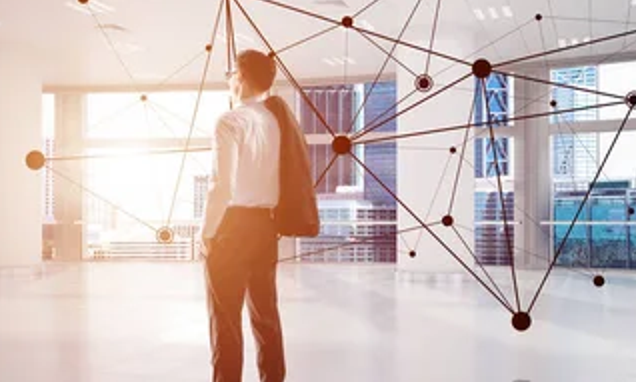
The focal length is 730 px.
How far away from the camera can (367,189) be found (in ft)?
43.1

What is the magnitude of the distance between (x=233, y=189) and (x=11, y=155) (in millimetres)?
9164

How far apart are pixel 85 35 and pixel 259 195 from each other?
829 cm

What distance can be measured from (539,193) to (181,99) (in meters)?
7.88

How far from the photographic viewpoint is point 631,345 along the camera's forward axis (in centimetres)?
504

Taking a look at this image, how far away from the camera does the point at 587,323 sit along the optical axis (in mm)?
6063

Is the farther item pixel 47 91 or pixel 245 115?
pixel 47 91

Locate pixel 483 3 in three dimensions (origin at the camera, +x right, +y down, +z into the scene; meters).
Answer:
(1.98, -2.25, 8.58)

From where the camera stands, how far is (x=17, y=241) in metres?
11.1

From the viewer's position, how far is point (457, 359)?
4.62m

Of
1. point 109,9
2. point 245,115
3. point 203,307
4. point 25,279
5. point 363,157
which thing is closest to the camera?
point 245,115

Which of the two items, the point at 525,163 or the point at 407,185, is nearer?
the point at 407,185

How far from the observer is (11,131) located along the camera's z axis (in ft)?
36.1

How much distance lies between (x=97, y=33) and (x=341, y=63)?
388 centimetres

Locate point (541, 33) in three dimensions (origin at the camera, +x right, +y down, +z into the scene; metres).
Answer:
(3.13, -2.22, 10.03)

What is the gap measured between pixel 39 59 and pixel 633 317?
29.8 ft

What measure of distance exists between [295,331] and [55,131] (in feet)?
34.8

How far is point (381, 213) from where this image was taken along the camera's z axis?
12773 mm

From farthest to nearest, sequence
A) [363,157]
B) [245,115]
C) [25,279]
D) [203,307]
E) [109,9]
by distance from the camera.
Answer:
[363,157] → [25,279] → [109,9] → [203,307] → [245,115]

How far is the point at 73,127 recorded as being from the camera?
1491 centimetres

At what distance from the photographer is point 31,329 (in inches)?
243

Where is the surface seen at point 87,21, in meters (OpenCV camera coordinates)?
(-2.98, -2.20, 9.55)
